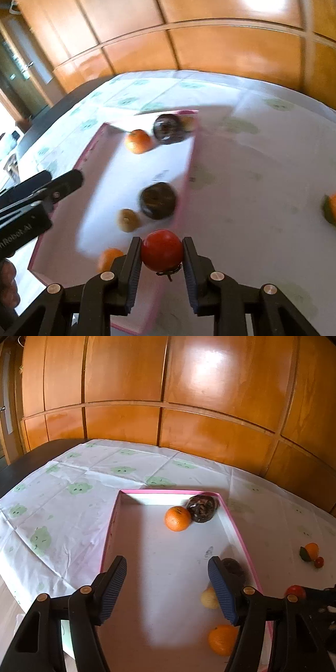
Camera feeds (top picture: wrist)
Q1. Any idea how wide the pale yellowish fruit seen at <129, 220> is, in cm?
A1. ~2.6 centimetres.

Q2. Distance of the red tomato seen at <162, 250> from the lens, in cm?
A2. ~10.3 centimetres.

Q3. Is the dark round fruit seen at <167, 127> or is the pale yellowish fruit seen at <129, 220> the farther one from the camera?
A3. The dark round fruit.

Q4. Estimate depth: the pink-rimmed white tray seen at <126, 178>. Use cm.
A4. ~25.6 centimetres.

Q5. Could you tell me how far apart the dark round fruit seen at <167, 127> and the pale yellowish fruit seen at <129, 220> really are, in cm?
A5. ~14.0 centimetres.

